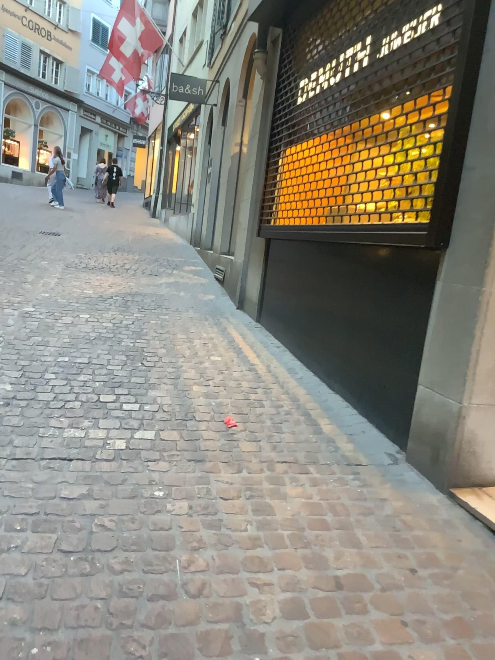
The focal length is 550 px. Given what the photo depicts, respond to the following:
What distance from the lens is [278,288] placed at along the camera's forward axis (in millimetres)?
4762

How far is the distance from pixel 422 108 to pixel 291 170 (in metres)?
1.71

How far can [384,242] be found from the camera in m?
3.03

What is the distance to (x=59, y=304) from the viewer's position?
16.0 ft

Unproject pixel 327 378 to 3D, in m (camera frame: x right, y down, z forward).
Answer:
(0.54, 0.37, 3.65)

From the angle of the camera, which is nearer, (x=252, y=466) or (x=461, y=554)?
(x=461, y=554)

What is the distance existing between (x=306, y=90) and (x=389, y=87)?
4.73ft

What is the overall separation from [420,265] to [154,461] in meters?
1.60

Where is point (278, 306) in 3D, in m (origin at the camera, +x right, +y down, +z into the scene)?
(0.27, -0.14, 4.73)

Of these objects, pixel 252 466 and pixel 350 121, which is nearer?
pixel 252 466

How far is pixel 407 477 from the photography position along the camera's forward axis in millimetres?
2547

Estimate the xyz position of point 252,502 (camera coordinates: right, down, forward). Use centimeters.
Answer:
(2, 71, 218)

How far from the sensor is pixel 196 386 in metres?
3.36

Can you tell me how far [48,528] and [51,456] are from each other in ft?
1.73

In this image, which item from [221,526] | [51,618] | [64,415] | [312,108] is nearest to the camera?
[51,618]

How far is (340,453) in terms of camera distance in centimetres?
271

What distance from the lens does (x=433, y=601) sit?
1.73 meters

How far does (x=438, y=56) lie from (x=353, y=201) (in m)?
0.91

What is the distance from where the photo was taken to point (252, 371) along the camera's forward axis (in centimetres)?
381

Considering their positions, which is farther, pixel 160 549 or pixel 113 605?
pixel 160 549

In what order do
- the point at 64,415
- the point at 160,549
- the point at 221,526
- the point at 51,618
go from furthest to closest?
the point at 64,415, the point at 221,526, the point at 160,549, the point at 51,618

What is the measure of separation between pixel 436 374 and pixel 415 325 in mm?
333

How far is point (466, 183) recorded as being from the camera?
241cm
